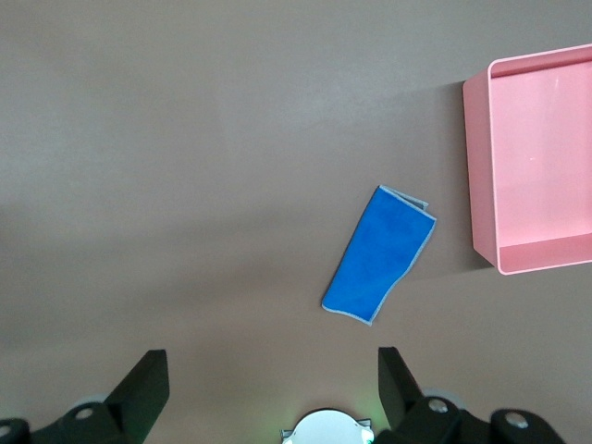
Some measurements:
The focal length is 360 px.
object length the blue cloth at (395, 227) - 9.6 inches.
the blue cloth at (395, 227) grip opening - 4.7 inches.
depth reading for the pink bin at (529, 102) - 23.5 inches.
